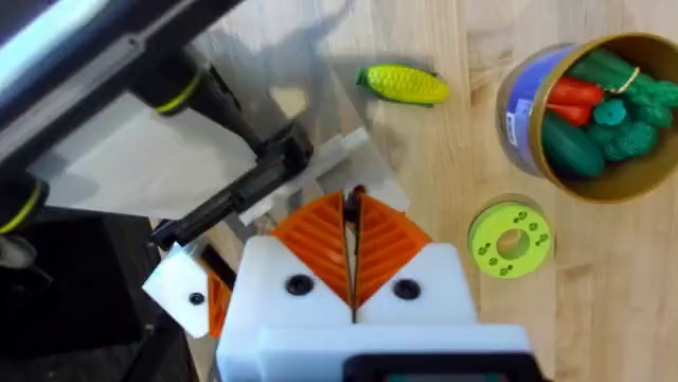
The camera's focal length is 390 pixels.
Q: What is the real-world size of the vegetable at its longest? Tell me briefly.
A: 8.9 centimeters.
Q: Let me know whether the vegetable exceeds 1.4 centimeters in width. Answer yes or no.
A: yes
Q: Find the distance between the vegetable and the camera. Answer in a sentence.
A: I'd say 36.2 centimeters.
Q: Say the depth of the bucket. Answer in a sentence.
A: It's 34.2 centimeters away.
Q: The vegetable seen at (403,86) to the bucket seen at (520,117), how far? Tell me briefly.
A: Around 10.8 centimeters.
